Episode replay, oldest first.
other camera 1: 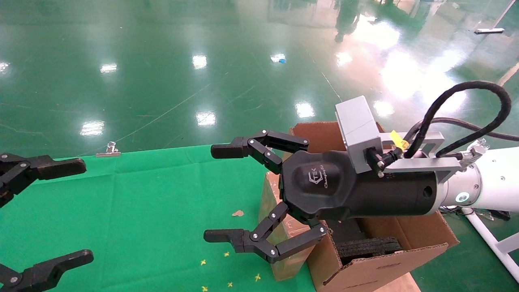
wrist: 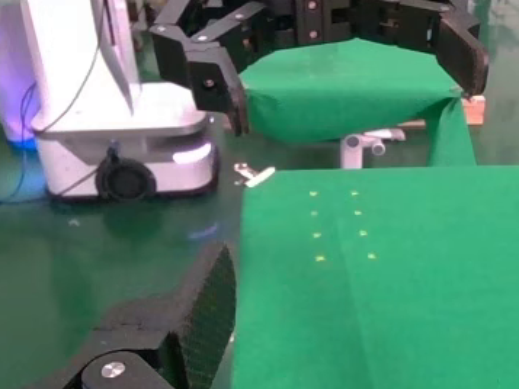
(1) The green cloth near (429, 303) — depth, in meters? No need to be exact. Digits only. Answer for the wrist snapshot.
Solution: 0.8
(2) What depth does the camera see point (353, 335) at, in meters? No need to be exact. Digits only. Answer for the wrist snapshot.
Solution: 0.8
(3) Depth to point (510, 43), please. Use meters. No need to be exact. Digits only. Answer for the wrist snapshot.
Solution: 3.3
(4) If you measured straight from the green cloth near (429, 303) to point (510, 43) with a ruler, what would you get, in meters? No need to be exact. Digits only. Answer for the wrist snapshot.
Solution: 3.0
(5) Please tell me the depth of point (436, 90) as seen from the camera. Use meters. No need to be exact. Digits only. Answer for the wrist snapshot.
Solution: 1.4
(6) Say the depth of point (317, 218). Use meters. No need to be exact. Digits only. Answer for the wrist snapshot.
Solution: 1.0
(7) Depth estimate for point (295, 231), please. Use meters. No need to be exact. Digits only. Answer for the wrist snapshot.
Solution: 1.0
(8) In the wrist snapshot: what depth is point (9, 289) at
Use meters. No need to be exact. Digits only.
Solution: 1.8
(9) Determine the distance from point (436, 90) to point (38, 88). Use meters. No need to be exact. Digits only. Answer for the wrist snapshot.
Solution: 1.2
